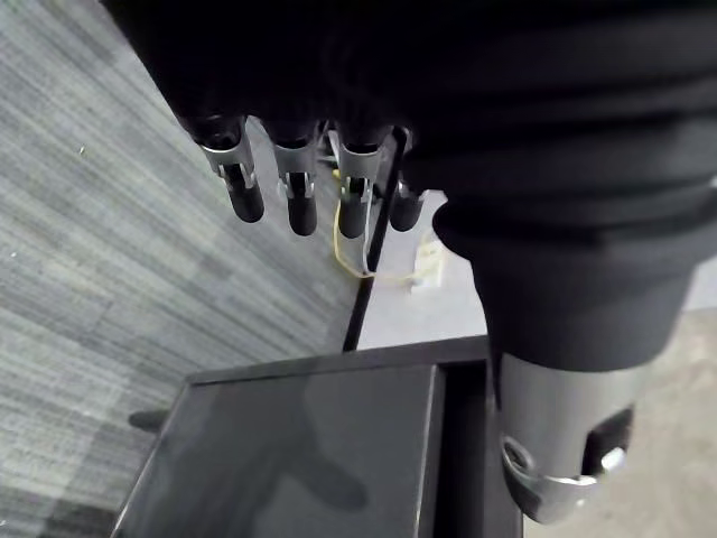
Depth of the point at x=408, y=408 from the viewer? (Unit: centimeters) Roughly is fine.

20

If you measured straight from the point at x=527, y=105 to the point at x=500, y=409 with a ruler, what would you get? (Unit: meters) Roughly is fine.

0.06

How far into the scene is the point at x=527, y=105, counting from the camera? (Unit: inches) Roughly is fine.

2

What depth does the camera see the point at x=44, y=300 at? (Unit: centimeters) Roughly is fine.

51

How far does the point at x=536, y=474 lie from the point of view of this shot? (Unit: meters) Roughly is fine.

0.07

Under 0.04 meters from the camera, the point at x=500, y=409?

no

